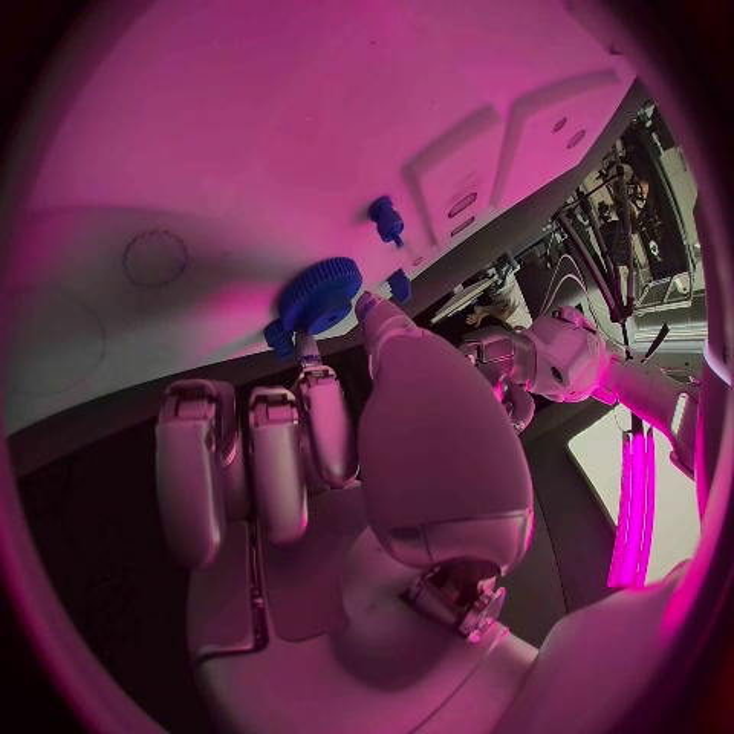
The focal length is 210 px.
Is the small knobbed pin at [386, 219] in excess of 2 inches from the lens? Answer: yes
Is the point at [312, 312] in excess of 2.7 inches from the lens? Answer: yes
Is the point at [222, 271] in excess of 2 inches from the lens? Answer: yes
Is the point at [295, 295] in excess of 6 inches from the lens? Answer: no
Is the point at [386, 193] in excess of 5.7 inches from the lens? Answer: no
